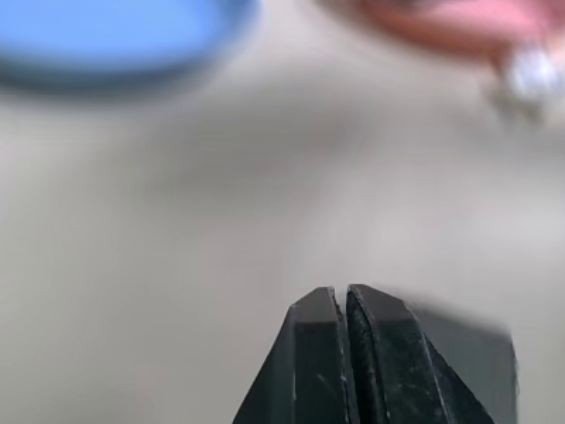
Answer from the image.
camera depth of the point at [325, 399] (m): 0.06
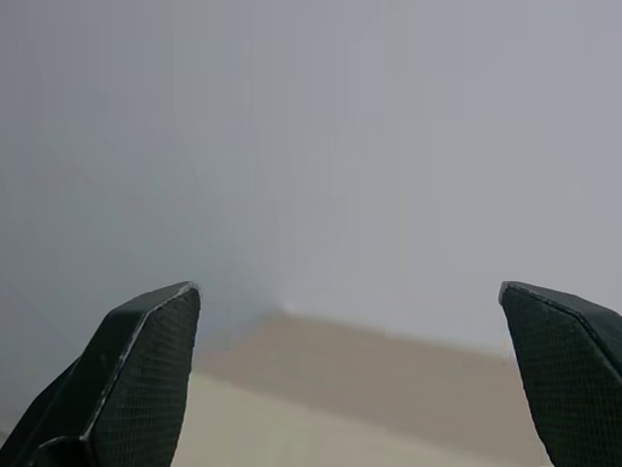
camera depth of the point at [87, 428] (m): 0.06
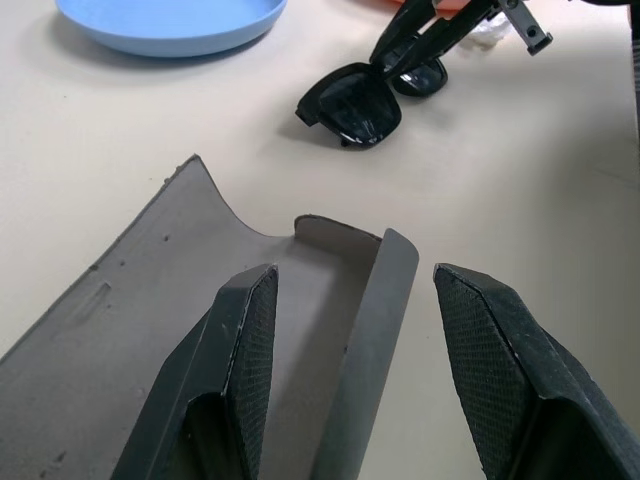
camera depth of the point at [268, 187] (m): 0.22
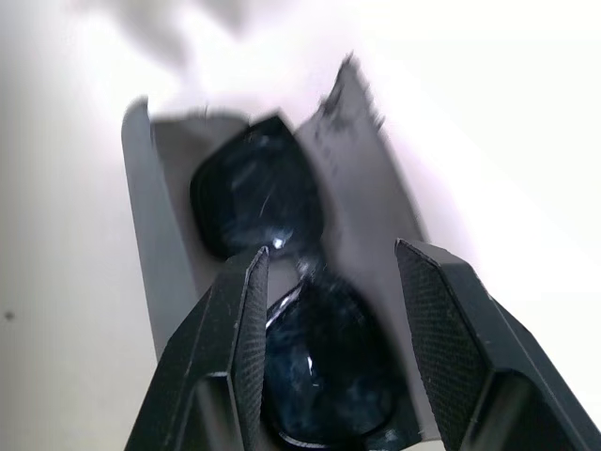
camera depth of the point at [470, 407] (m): 0.06
